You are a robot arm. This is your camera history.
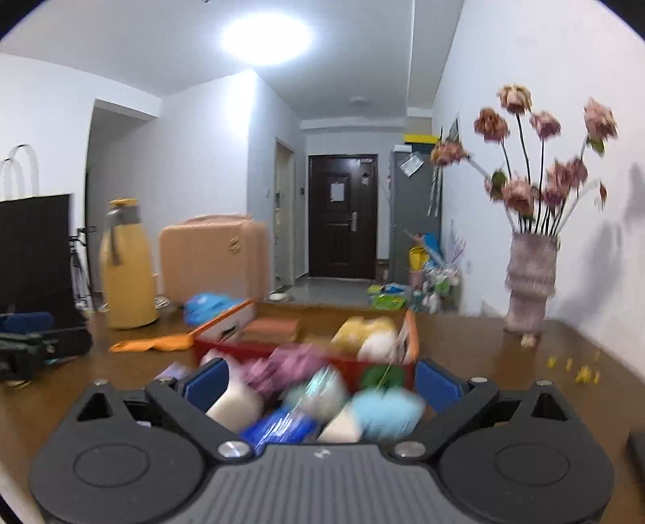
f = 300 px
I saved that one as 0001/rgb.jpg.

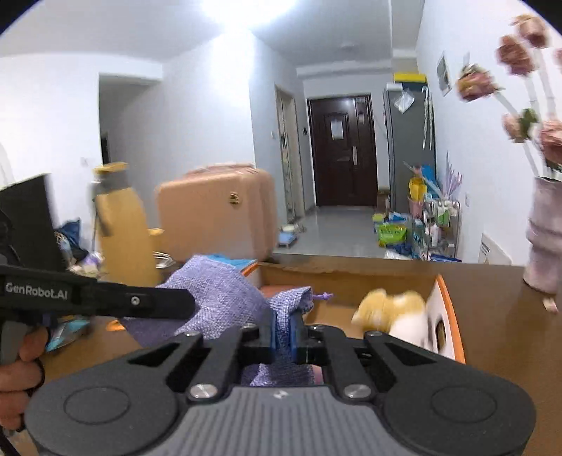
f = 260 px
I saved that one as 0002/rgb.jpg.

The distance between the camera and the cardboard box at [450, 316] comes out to 0.9 ft.
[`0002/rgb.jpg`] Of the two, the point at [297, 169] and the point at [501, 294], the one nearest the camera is the point at [501, 294].
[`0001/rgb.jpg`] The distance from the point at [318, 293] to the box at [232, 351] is 12.0 ft.
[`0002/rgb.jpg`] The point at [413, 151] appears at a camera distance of 8.2 ft.
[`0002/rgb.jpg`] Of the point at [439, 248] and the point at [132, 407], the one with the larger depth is the point at [439, 248].
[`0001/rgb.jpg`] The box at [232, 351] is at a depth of 1.3 ft.
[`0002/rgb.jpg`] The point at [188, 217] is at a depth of 2.0 ft.
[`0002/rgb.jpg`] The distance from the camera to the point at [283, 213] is 11.8 ft.
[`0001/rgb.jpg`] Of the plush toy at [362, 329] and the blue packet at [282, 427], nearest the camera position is the blue packet.
